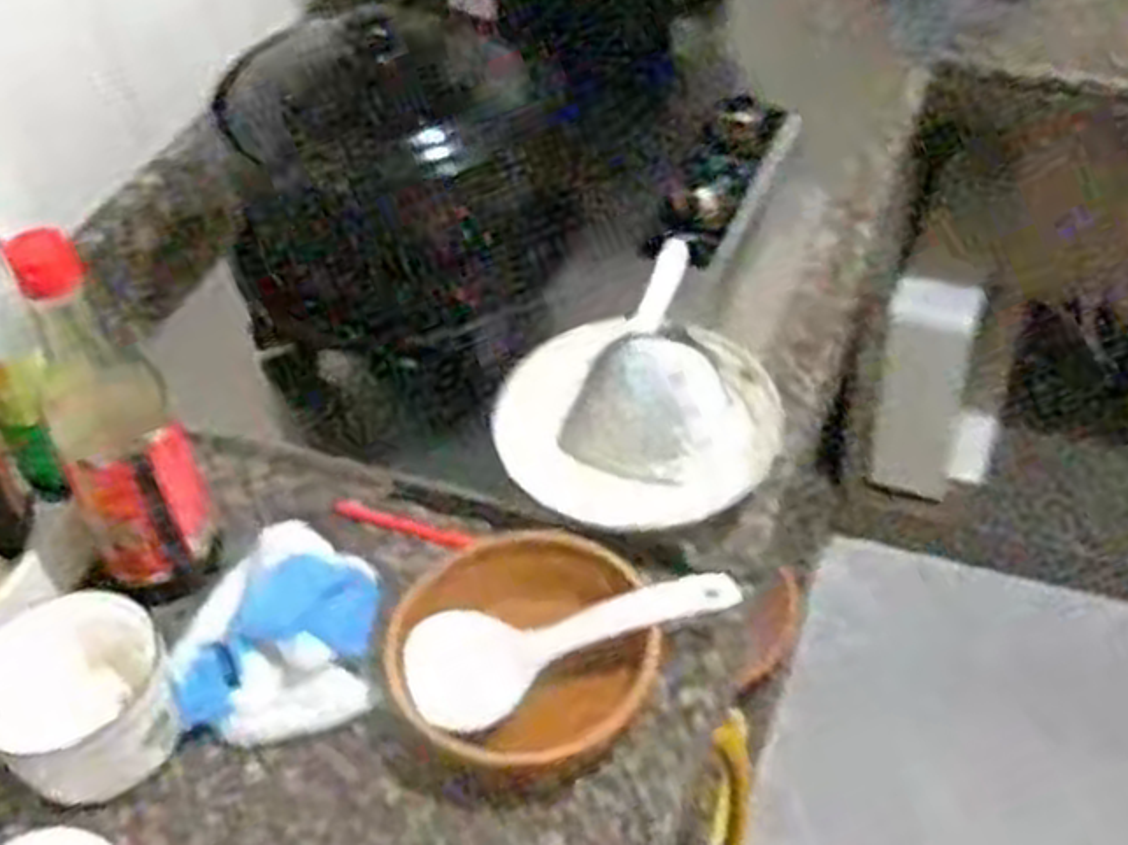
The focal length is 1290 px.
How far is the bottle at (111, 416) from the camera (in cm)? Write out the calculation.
Opposite edges: (39, 227), (180, 595)
Real size ≈ 21.6 cm
Size in pixels = √((180 - 39)² + (595 - 227)²) = 394 px
Distance = focal length · real size / size in pixels = 1290 · 21.6 / 394 = 70.7 cm
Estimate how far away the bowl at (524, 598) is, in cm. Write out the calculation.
Opposite edges: (379, 655), (663, 655)
Real size ≈ 15.8 cm
Size in pixels = 663 - 379 = 284 px
Distance = focal length · real size / size in pixels = 1290 · 15.8 / 284 = 71.8 cm
